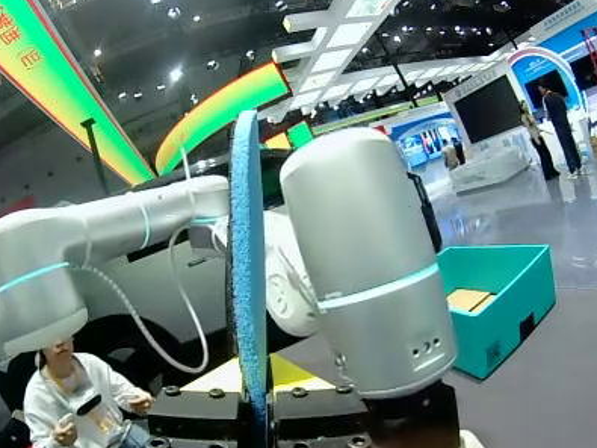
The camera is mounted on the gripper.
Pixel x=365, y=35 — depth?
663 cm
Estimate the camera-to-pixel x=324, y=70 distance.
723 cm
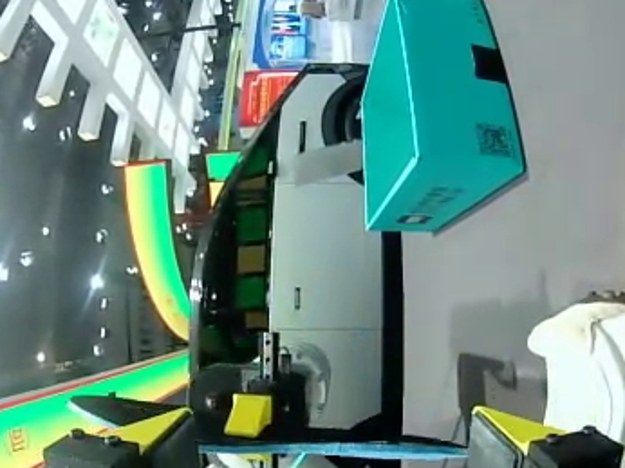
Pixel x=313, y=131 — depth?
284 cm
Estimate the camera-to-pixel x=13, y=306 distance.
420 cm
